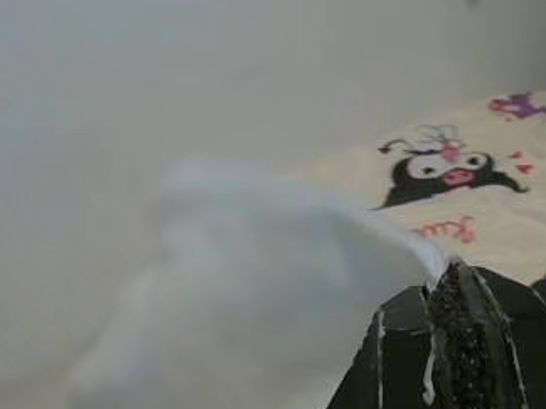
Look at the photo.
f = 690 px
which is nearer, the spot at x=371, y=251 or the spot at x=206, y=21 spot at x=371, y=251
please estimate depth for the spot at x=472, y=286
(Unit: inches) 3.5
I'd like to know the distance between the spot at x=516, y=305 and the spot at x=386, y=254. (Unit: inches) 1.5
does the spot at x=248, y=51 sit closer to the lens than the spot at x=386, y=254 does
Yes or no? No
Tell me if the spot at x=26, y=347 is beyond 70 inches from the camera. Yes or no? No
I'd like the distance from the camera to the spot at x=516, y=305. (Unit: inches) 3.2
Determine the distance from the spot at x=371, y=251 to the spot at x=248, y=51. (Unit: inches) 32.9
